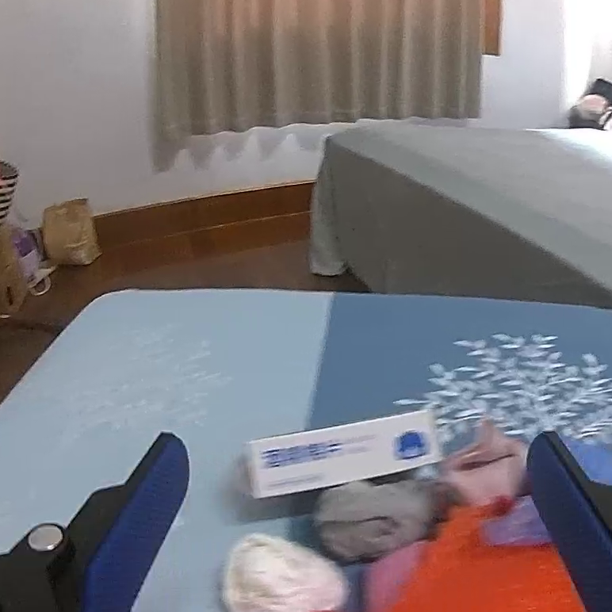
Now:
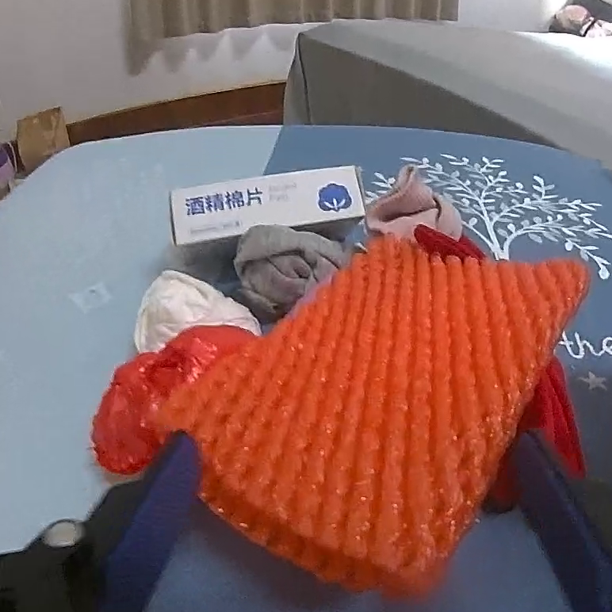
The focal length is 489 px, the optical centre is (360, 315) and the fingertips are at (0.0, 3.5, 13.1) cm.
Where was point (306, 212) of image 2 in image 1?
[385, 462]
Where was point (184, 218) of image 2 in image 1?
[261, 471]
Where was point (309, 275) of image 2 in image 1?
[393, 533]
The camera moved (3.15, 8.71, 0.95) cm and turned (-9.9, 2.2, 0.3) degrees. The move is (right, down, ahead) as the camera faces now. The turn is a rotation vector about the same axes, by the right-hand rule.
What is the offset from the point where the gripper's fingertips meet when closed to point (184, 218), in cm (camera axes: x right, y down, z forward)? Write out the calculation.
In image 1: (261, 471)
Lens distortion: too large to triangulate
Estimated depth ≈ 23.3 cm
Right of the camera ≈ -8.9 cm
Down from the camera ≈ -4.9 cm
Offset = (right, down, depth) - fingertips = (-8.9, -4.9, 23.3) - (0.0, 3.5, 13.1) = (-8.9, -8.4, 10.2) cm
Between the fingers? no
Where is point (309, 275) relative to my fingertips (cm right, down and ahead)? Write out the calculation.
In image 1: (393, 533)
Lens distortion: too large to triangulate
Estimated depth ≈ 23.1 cm
Right of the camera = (x - centre x) × depth / focal length = (309 - 360) × 23.1 / 489 = -2.4 cm
Down from the camera = (y - centre y) × depth / focal length = (275 - 315) × 23.1 / 489 = -1.9 cm
Offset = (right, down, depth) - fingertips = (-2.4, -1.9, 23.1) - (0.0, 3.5, 13.1) = (-2.4, -5.4, 10.0) cm
Between the fingers? no
